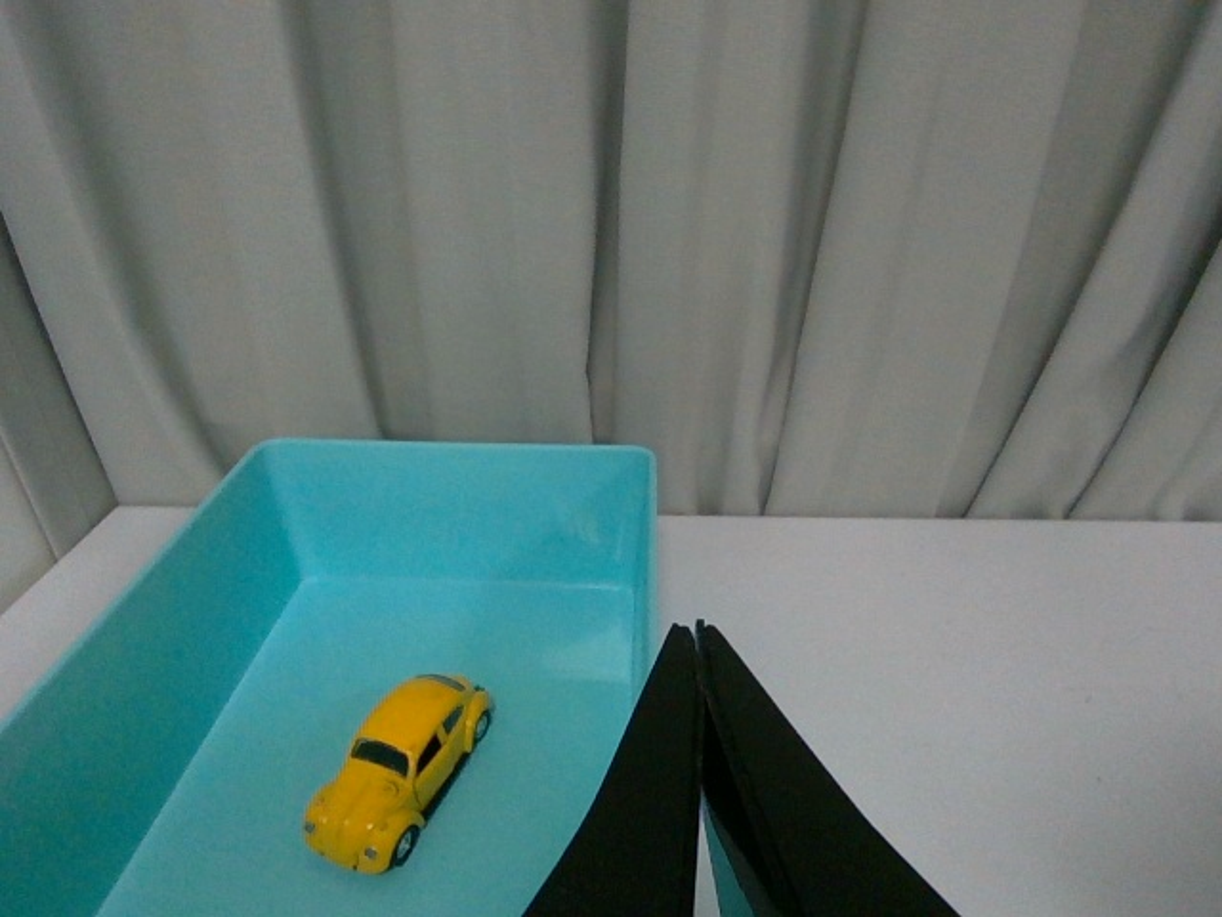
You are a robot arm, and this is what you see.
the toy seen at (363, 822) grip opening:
5 cm
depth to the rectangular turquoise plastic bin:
50 cm
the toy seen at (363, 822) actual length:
9 cm
